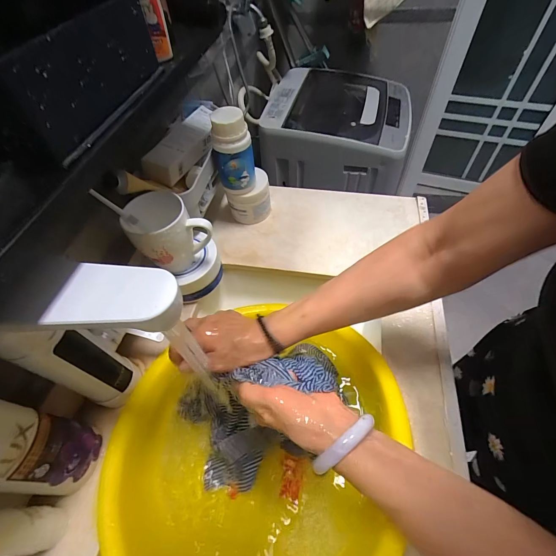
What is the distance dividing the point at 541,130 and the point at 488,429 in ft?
5.62

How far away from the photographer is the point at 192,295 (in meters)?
0.48

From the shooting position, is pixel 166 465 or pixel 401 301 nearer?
pixel 401 301

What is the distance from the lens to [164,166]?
0.45 metres

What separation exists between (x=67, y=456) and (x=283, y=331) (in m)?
0.27

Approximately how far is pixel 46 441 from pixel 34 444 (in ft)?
0.04

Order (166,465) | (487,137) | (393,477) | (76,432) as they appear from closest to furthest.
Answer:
1. (393,477)
2. (76,432)
3. (166,465)
4. (487,137)

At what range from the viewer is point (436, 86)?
1.21 metres

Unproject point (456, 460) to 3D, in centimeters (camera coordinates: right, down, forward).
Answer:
(20.5, 21.0, 34.2)

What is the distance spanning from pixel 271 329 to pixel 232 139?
0.30 m

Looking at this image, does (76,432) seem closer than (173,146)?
Yes

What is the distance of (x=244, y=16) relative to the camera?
75.0 cm

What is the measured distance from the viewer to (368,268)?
315 millimetres

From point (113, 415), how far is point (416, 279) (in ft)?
1.38

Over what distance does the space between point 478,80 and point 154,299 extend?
5.515ft

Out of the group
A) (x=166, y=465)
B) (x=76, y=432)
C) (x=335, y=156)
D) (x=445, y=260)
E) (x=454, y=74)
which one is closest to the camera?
(x=445, y=260)

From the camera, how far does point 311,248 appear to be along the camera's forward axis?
1.805 ft

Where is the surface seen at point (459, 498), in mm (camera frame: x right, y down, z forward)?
(136, 165, 223)

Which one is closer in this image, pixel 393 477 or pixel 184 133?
pixel 393 477

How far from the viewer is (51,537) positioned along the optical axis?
0.32 metres

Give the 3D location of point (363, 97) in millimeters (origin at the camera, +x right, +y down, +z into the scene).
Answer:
(287, -604, 997)

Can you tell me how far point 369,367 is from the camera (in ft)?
1.41

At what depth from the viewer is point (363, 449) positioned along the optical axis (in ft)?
0.83
